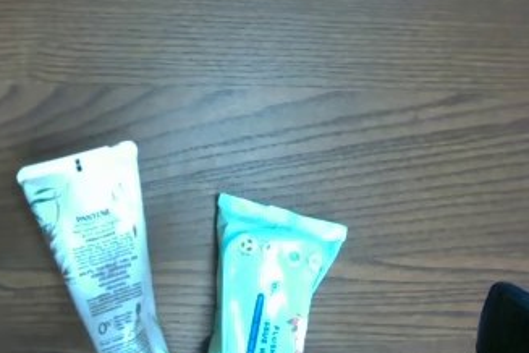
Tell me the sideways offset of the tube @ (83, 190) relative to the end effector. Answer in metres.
Left: 0.069 metres.
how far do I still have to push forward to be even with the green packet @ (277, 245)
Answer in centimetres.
20.4 centimetres.
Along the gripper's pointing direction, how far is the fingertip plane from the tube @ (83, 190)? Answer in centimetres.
20.9 centimetres.
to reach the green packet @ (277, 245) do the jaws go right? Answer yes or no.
Yes.
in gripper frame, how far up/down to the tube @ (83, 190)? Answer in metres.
Down: 0.110 metres.
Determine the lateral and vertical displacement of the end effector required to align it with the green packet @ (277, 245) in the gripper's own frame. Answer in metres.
Right: 0.055 metres, down: 0.149 metres.
